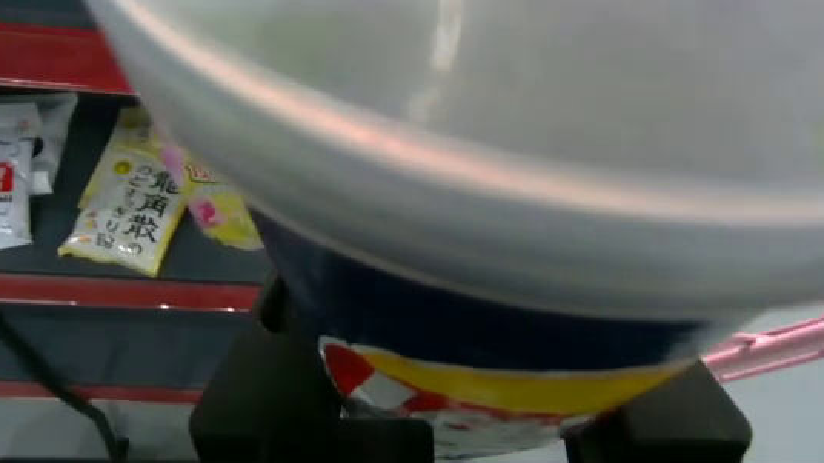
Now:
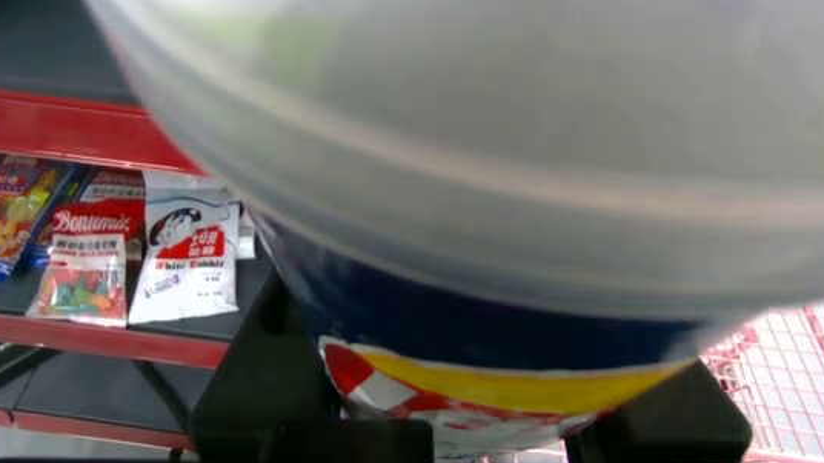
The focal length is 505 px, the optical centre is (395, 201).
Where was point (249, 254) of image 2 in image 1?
[45, 189]
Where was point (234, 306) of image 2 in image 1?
[27, 240]
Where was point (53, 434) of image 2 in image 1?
out of view
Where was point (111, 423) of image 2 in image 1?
out of view
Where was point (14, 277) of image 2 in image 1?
out of view
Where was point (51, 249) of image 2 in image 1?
out of view
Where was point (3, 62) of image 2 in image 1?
out of view
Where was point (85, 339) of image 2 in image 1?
out of view
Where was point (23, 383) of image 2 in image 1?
out of view
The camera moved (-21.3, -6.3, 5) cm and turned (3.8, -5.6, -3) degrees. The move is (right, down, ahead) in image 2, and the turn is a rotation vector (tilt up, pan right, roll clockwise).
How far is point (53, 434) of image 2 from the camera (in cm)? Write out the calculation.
Same point in image 1: out of view, so can't triangulate
Estimated depth ≈ 97.8 cm
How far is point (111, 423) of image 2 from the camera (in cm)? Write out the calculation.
Same point in image 1: out of view, so can't triangulate
Estimated depth ≈ 93.9 cm
